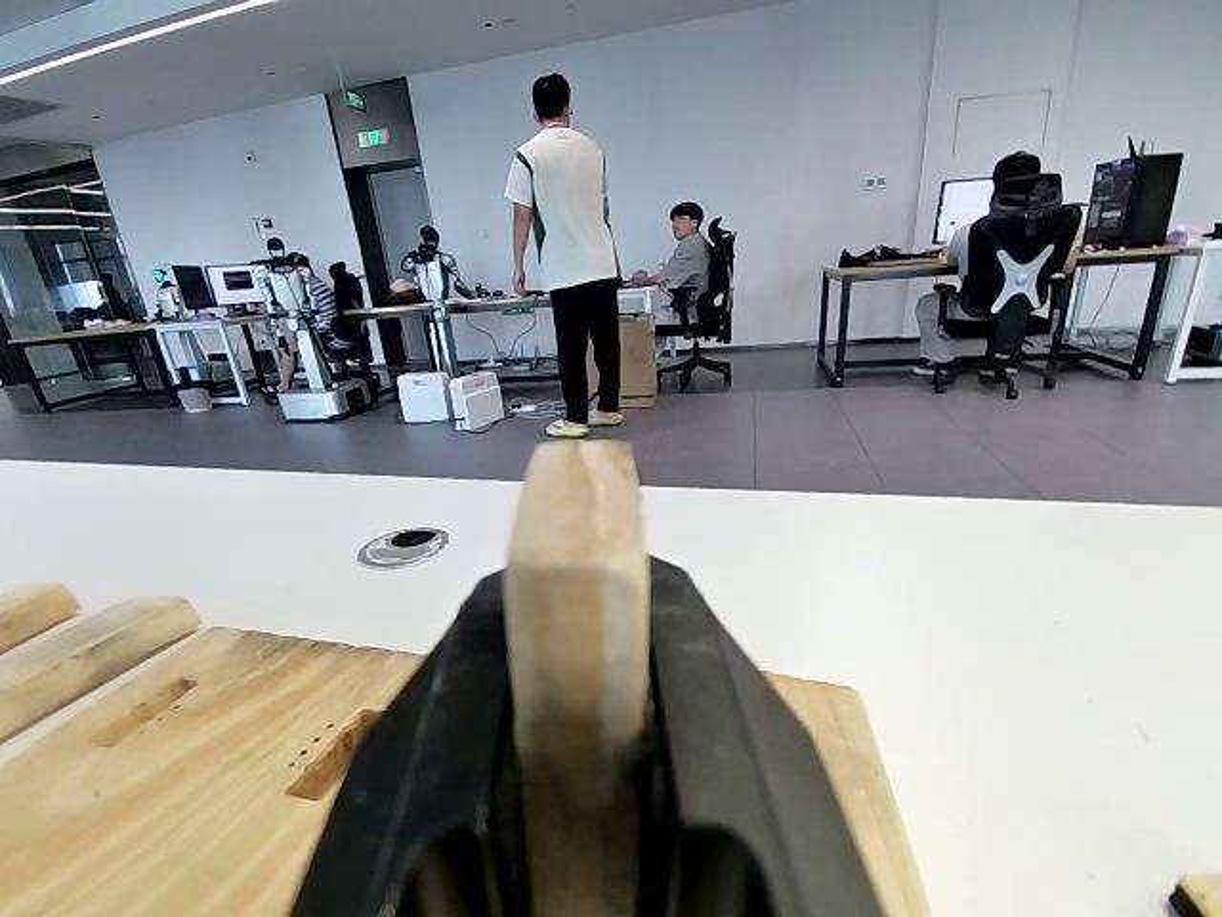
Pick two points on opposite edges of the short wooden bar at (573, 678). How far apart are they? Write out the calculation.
Real size ≈ 1.5 cm
Edge pixels: (509, 679), (649, 677)
Apparent size = √((649 − 509)² + (679 − 677)²) = 140 px
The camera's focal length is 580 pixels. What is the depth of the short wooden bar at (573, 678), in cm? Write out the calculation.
Depth = focal length × real size ÷ apparent size = 580 × 1.5 ÷ 140 = 6.2 cm
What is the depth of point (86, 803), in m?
0.186
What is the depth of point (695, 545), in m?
0.350
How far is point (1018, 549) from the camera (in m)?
0.306
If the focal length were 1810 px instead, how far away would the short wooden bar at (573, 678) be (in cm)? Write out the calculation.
Depth = focal length × real size ÷ apparent size = 1810 × 1.5 ÷ 140 = 19.4 cm
